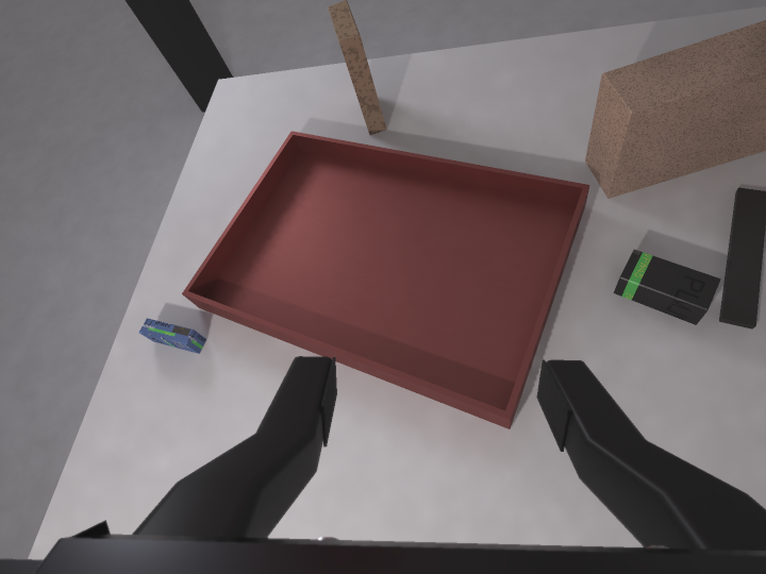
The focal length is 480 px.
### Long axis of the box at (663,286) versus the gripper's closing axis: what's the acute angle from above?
32 deg

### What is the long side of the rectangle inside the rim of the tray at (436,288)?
276 millimeters

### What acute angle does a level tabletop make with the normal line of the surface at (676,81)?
90 deg

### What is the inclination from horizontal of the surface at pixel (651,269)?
0 deg

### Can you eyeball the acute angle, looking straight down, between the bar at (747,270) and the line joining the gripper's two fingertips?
69 deg

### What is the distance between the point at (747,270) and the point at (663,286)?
67 millimeters

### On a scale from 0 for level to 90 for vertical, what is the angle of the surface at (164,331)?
0 deg

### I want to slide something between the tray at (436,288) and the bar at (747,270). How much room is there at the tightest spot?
102 millimeters

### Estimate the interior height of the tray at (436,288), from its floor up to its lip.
23 millimeters

